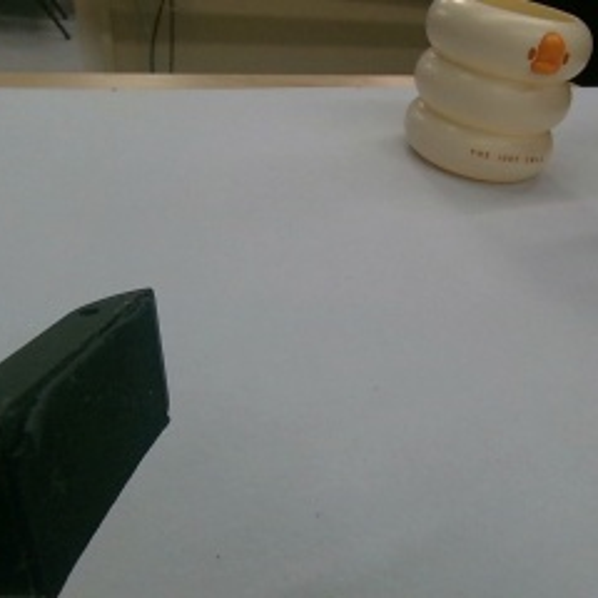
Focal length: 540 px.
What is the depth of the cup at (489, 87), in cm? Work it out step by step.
True size ≈ 10.0 cm
Edge pixels: (414, 70), (570, 105)
Size in the image = √((570 - 414)² + (105 - 70)²) = 160 px
Distance = focal length × true size / size in the image = 540 × 10.0 / 160 = 33.8 cm
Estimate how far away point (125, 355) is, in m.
0.078
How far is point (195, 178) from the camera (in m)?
0.293
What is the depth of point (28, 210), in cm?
24.0
